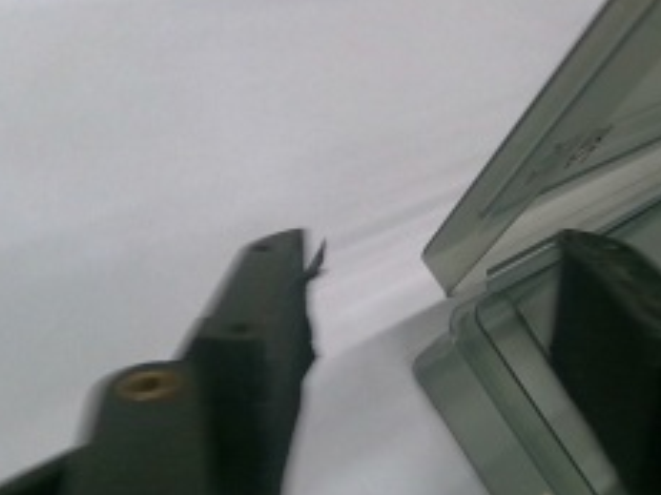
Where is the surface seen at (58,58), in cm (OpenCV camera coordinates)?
(-8.3, -5.7, 19.7)

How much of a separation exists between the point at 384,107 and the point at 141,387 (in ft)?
0.584

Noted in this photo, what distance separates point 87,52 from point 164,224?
6.5 cm

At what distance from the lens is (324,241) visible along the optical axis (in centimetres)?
19.3

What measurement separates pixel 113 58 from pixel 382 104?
0.093 meters

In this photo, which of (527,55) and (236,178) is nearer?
(236,178)

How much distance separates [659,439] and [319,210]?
13.9cm

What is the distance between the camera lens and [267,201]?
19.5cm

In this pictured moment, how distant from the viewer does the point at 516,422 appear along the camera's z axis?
143mm

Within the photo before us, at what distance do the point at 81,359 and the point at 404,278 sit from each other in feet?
0.315

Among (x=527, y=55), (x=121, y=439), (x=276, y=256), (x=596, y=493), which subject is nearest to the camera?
(x=121, y=439)

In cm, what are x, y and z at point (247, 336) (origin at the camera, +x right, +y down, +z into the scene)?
(-1.0, 1.1, 7.6)

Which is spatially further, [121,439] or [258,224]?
[258,224]

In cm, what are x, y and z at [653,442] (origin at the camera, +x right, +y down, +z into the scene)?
(4.0, 2.4, 7.3)

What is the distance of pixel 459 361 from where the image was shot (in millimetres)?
160

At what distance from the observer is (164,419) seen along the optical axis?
0.066 meters

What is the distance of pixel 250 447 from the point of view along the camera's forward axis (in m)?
0.077

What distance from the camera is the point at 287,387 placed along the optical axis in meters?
0.086

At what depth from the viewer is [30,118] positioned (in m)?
0.184

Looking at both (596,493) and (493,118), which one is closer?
(596,493)

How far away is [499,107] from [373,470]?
0.516 feet

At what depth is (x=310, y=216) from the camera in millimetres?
197

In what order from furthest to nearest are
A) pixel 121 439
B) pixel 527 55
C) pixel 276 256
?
pixel 527 55, pixel 276 256, pixel 121 439
